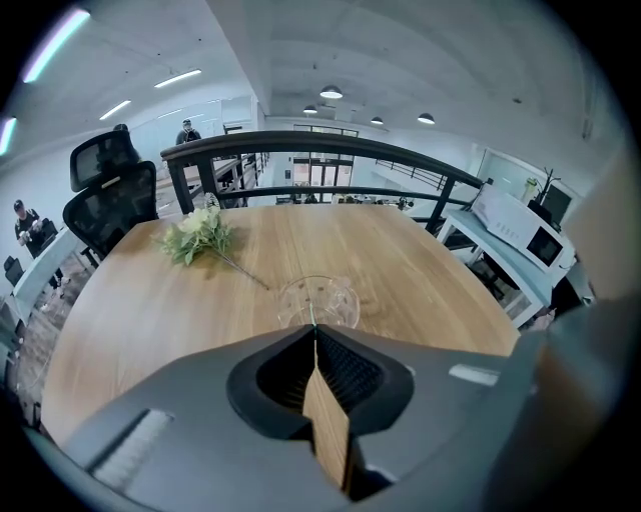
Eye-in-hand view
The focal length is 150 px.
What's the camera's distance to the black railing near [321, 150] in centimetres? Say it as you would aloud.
fifty-five centimetres

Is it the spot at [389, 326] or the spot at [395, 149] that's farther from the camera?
the spot at [395, 149]

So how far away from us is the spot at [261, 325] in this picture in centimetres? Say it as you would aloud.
twenty-two centimetres

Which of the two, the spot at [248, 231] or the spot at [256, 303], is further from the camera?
the spot at [248, 231]

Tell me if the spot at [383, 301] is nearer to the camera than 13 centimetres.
nope

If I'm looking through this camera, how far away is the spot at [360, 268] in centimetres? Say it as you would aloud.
thirty-three centimetres

